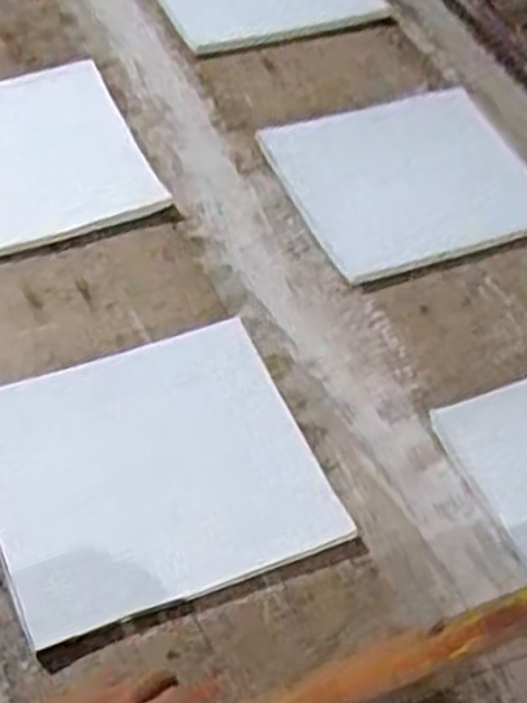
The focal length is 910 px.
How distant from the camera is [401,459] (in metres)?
0.79

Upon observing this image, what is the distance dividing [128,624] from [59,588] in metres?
0.06

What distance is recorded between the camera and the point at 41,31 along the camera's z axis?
1032 mm

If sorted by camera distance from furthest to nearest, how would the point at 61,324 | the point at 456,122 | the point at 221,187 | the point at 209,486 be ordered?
1. the point at 456,122
2. the point at 221,187
3. the point at 61,324
4. the point at 209,486

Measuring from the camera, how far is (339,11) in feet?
3.74

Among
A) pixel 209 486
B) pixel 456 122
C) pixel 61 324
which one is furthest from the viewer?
pixel 456 122

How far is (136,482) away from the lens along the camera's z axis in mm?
729

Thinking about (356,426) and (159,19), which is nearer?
(356,426)

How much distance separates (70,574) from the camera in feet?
2.23

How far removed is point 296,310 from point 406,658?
1.137 feet

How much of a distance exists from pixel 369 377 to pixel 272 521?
0.579 ft

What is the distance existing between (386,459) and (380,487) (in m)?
0.03

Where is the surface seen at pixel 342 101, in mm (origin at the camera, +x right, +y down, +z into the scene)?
(87, -279, 1044)

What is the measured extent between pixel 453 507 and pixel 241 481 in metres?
0.18

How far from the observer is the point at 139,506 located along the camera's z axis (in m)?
0.72

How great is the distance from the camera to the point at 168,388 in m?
0.77

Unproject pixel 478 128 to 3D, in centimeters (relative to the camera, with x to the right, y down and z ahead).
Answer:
(23.3, -24.3, 103.1)

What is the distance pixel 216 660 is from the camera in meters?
0.66

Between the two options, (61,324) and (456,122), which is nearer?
(61,324)

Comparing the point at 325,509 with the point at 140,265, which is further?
the point at 140,265

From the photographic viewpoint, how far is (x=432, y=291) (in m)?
0.90

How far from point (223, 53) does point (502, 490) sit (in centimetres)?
58.9

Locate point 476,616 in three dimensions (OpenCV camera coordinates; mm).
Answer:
(150, 188, 654)
